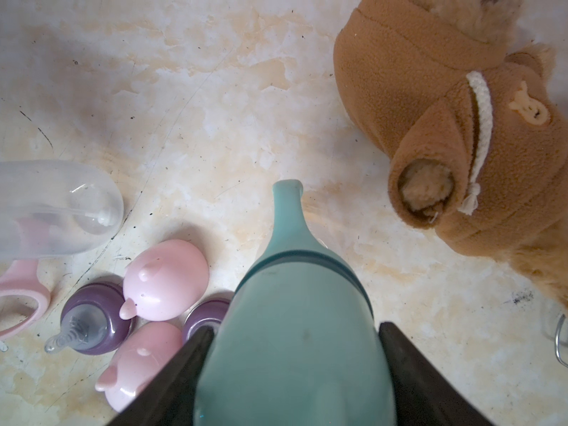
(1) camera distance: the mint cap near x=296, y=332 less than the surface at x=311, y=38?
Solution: Yep
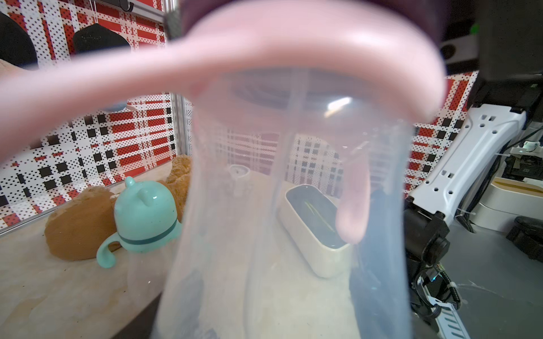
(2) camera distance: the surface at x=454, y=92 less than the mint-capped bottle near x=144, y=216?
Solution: Nope
